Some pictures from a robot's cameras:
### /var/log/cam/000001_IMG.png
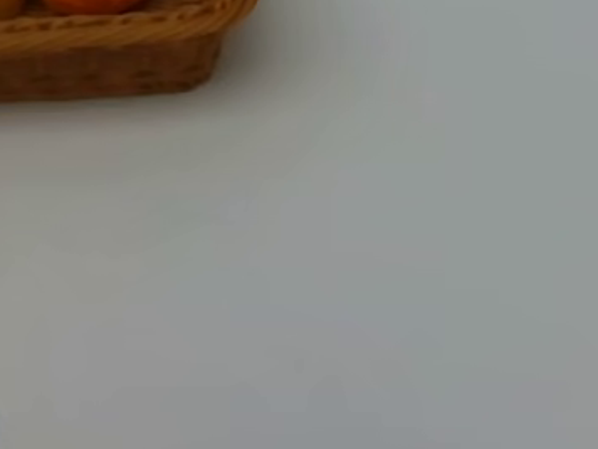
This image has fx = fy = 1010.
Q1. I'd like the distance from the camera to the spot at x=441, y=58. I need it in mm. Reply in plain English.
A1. The camera is separated from the spot at x=441, y=58 by 544 mm.

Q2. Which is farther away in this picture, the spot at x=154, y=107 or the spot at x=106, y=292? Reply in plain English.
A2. Of the pair the spot at x=154, y=107 and the spot at x=106, y=292, the one farther out is the spot at x=154, y=107.

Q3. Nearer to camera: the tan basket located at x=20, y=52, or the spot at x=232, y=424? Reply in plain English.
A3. In the comparison between the tan basket located at x=20, y=52 and the spot at x=232, y=424, the closer to the camera is the spot at x=232, y=424.

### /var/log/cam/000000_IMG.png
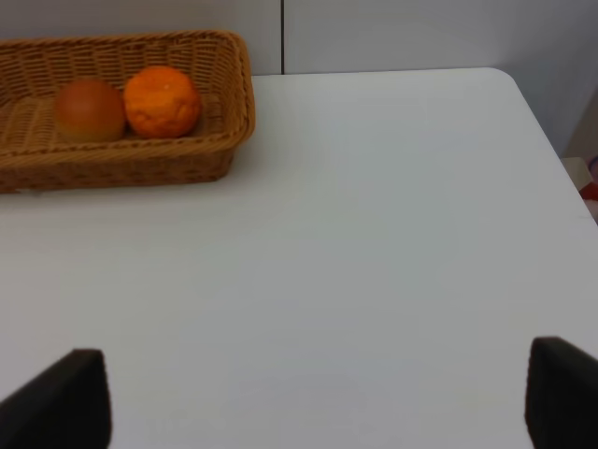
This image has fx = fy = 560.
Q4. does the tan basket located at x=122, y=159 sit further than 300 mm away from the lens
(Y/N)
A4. Y.

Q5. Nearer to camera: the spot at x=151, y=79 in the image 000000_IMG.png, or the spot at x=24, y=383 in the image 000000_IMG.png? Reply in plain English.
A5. Out of the spot at x=151, y=79 in the image 000000_IMG.png and the spot at x=24, y=383 in the image 000000_IMG.png, closest to the camera is the spot at x=24, y=383 in the image 000000_IMG.png.

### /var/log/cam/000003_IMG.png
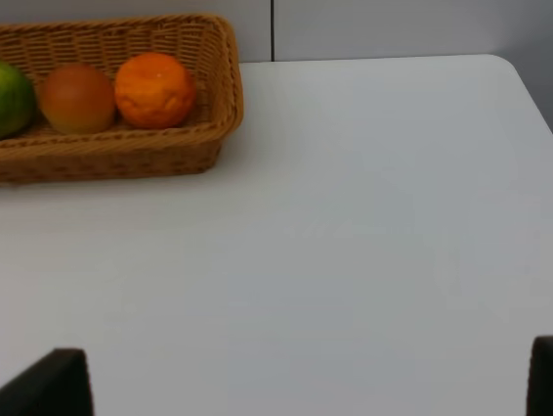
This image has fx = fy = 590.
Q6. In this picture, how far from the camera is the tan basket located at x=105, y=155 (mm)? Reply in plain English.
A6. The tan basket located at x=105, y=155 appears at a camera distance of 495 mm.

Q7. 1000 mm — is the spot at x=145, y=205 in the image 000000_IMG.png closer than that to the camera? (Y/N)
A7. Y.

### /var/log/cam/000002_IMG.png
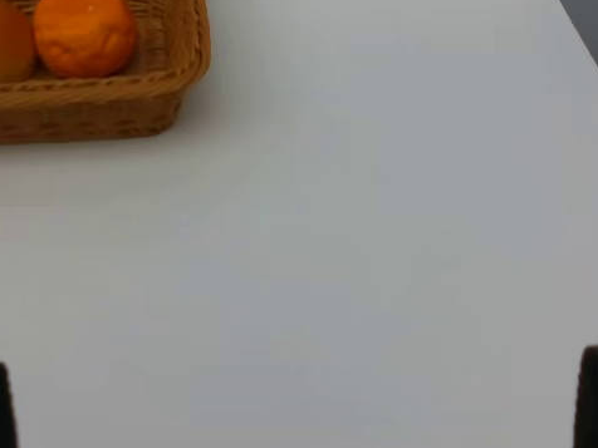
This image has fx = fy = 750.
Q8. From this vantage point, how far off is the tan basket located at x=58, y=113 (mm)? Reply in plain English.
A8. The camera sees the tan basket located at x=58, y=113 at a depth of 487 mm.

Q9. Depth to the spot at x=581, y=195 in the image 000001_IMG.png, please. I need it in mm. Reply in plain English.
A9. The spot at x=581, y=195 in the image 000001_IMG.png sits 479 mm from the camera.

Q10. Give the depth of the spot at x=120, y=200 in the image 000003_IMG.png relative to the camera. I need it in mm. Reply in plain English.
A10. The camera sees the spot at x=120, y=200 in the image 000003_IMG.png at a depth of 515 mm.

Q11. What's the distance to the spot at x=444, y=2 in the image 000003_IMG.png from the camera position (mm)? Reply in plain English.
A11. The spot at x=444, y=2 in the image 000003_IMG.png lies at roughly 610 mm from the camera.

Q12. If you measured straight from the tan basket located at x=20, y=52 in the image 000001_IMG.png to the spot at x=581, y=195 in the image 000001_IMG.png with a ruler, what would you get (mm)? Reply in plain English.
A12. The Euclidean distance from the tan basket located at x=20, y=52 in the image 000001_IMG.png to the spot at x=581, y=195 in the image 000001_IMG.png measures 272 mm.

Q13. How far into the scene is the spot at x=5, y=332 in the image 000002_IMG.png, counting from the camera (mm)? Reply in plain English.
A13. The distance from the camera to the spot at x=5, y=332 in the image 000002_IMG.png is 424 mm.

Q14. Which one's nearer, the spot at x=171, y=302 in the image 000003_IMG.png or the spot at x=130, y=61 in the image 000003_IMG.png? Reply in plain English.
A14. Between the spot at x=171, y=302 in the image 000003_IMG.png and the spot at x=130, y=61 in the image 000003_IMG.png, the one closer to the camera is the spot at x=171, y=302 in the image 000003_IMG.png.

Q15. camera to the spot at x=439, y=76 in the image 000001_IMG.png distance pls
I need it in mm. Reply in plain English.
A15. The distance from the camera to the spot at x=439, y=76 in the image 000001_IMG.png is 535 mm.

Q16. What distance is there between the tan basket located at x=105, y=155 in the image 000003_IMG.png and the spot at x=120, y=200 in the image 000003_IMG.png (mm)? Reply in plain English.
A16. The 3D distance between the tan basket located at x=105, y=155 in the image 000003_IMG.png and the spot at x=120, y=200 in the image 000003_IMG.png comes to 43 mm.

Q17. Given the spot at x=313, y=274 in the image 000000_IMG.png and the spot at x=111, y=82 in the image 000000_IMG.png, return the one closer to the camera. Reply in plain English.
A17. Of the spot at x=313, y=274 in the image 000000_IMG.png and the spot at x=111, y=82 in the image 000000_IMG.png, the camera is closer to the spot at x=313, y=274 in the image 000000_IMG.png.

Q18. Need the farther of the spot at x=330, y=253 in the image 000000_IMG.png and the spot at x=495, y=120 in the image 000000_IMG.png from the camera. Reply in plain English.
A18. Between the spot at x=495, y=120 in the image 000000_IMG.png and the spot at x=330, y=253 in the image 000000_IMG.png, the one that lies farther from the camera is the spot at x=495, y=120 in the image 000000_IMG.png.

